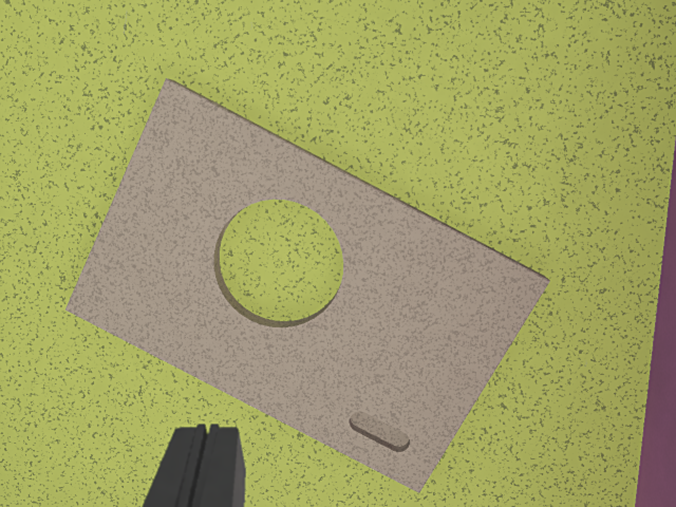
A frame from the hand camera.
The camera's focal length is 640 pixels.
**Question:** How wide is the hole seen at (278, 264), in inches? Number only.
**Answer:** 1.9

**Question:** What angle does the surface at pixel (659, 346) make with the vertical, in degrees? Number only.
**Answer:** 0

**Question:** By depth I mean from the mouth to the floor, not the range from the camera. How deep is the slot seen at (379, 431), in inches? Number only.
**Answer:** 0.2

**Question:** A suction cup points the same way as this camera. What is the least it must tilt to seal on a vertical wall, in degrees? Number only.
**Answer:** 78

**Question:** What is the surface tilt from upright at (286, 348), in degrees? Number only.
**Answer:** 90

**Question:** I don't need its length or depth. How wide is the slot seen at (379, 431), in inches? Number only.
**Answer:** 0.3

